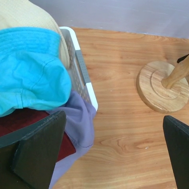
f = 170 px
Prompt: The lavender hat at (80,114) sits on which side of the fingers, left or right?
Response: left

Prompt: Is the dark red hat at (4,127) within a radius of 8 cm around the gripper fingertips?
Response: No

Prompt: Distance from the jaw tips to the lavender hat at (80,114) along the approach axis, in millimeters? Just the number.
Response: 79

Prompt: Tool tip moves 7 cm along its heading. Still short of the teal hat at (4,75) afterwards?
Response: Yes

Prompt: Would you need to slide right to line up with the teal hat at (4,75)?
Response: No

